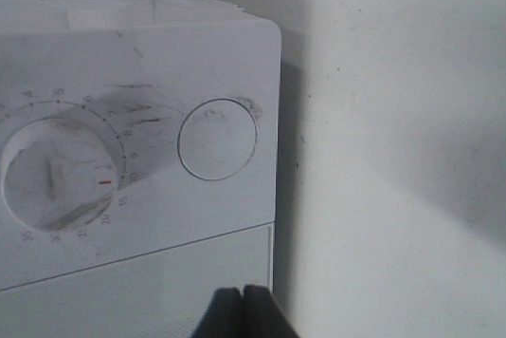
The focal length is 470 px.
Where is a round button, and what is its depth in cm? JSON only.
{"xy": [217, 137], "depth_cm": 19.5}
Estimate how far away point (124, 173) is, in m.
0.18
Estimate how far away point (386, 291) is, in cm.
18.4
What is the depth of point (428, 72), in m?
0.15
